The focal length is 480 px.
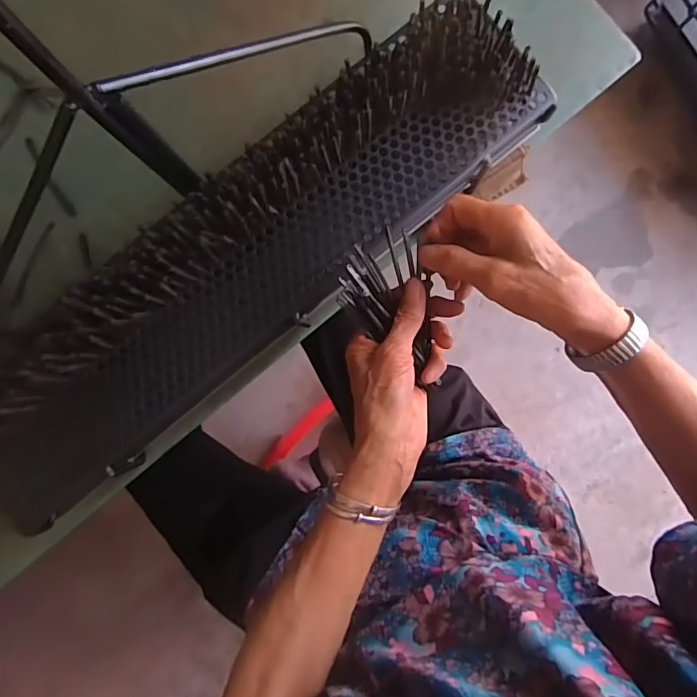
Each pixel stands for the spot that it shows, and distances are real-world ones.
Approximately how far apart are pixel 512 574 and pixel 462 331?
82.2cm

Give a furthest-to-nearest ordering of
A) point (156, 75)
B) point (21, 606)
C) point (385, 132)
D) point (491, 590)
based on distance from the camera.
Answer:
point (21, 606) > point (385, 132) > point (491, 590) > point (156, 75)

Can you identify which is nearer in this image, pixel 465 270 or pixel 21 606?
pixel 465 270

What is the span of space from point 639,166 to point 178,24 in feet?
3.54

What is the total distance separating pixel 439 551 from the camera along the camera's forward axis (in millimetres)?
417

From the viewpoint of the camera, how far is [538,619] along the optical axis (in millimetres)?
298

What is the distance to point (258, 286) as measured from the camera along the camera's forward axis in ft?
1.41

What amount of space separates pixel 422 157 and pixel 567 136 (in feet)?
2.84

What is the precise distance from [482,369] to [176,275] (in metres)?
0.87

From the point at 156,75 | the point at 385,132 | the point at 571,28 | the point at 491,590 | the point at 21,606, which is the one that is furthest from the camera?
the point at 21,606

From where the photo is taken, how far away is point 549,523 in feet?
1.47

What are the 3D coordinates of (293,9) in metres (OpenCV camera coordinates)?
(-0.059, -0.373, 0.506)

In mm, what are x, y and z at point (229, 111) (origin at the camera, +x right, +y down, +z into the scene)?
(-126, -256, 505)

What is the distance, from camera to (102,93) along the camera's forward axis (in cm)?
27.5

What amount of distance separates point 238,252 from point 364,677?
345 mm

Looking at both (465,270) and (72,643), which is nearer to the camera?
(465,270)

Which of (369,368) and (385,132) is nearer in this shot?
(369,368)

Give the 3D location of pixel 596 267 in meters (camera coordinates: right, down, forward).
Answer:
(0.600, -0.197, 1.122)

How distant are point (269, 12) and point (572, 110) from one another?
14.16 inches

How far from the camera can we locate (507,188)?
1.625 ft

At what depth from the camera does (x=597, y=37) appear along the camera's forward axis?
19.78 inches

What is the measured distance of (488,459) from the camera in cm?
50.5

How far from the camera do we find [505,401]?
3.683 feet
